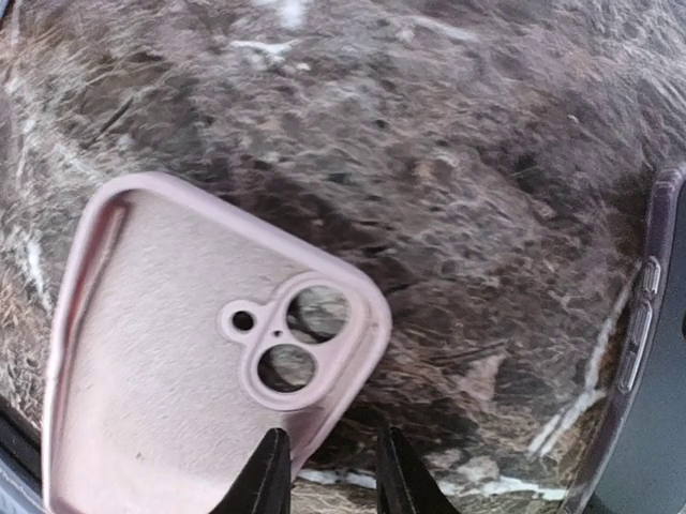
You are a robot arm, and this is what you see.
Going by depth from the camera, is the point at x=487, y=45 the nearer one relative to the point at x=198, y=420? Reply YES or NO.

YES

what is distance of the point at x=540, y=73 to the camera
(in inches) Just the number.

3.1

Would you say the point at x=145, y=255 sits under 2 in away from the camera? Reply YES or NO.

NO

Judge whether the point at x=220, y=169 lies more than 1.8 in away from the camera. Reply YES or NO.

YES

